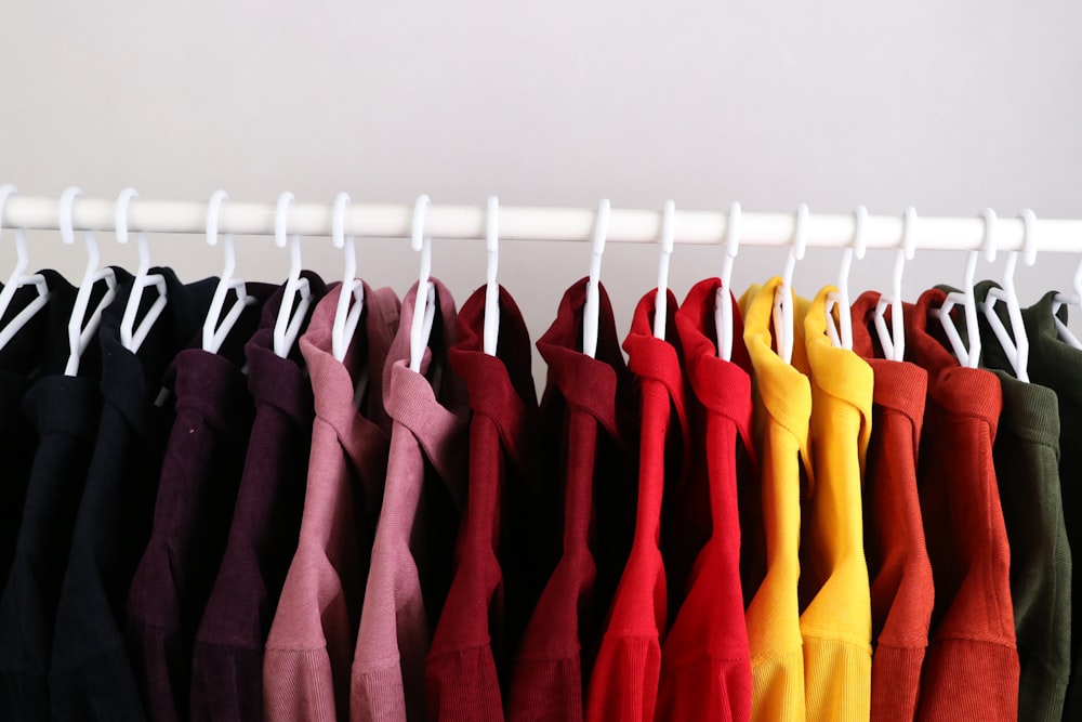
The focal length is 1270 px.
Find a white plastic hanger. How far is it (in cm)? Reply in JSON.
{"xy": [86, 286], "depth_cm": 107.5}
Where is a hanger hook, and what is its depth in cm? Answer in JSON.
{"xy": [491, 277], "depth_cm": 105.1}
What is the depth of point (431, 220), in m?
1.039
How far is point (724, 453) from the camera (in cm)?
96.4
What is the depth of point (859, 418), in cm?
98.7
